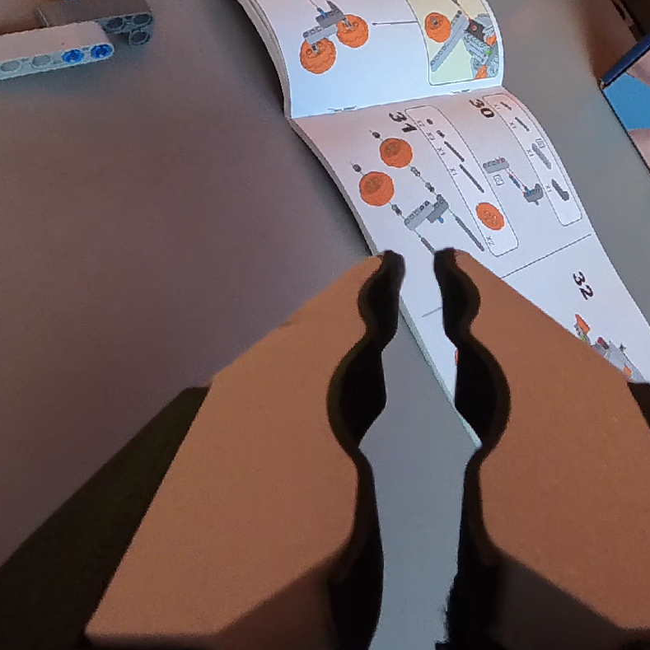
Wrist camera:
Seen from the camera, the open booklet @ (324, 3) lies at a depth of 24.5 centimeters.
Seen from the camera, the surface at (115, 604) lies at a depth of 7.1 centimeters.
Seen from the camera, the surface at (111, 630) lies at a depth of 6.9 centimeters.
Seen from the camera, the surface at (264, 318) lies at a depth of 20.3 centimeters.
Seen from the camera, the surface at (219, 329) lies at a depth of 19.6 centimeters.
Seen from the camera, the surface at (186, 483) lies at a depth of 8.4 centimeters.
